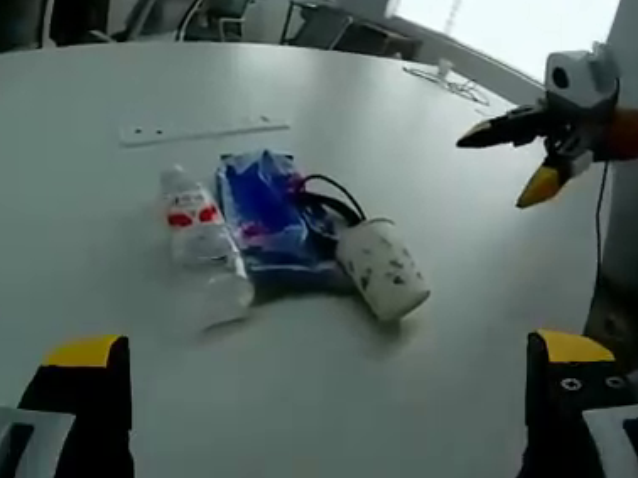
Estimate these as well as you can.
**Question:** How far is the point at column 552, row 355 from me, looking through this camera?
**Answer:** around 8.5 centimetres

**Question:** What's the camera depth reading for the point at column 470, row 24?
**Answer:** around 211.7 centimetres

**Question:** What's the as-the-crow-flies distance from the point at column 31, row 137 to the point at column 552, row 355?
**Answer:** around 59.2 centimetres

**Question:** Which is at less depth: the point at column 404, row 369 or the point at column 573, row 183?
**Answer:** the point at column 404, row 369

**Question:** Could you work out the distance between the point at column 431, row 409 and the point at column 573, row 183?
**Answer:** around 96.3 centimetres

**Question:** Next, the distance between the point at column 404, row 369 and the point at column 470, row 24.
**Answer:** around 268.8 centimetres

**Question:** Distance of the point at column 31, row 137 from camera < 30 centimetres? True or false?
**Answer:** false

